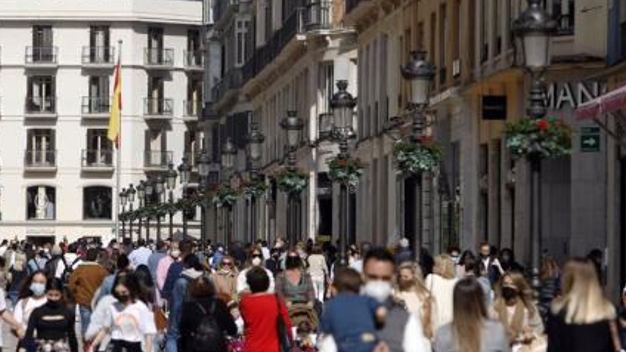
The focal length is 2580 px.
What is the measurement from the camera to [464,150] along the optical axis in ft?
165

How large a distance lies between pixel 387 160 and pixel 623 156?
72.5 feet

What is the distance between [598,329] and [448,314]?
9067 mm

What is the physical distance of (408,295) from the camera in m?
22.9

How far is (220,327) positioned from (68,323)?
139 centimetres

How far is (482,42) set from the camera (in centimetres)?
4808

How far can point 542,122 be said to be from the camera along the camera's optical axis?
28.3m

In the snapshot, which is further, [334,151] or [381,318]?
[334,151]

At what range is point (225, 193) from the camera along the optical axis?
78296mm

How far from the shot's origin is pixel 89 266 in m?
35.5

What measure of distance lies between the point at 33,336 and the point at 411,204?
114 feet

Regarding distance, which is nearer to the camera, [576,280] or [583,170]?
[576,280]

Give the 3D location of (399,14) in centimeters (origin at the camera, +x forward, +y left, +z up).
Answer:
(5955, -200, 374)

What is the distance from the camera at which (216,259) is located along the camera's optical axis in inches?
2028

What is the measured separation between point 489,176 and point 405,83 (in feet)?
32.0

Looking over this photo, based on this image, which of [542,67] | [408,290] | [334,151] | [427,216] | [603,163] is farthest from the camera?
[334,151]

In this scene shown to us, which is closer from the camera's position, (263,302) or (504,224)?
(263,302)

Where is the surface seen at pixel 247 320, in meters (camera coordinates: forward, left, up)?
(23.48, 0.60, -1.31)

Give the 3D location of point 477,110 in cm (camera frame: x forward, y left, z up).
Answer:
(4891, -312, 125)

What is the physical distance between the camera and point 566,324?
1575 centimetres

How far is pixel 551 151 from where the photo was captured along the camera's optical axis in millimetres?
28587

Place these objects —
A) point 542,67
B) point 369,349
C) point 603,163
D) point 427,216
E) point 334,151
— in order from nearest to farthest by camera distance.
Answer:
point 369,349 → point 542,67 → point 603,163 → point 427,216 → point 334,151

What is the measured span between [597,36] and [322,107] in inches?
1336
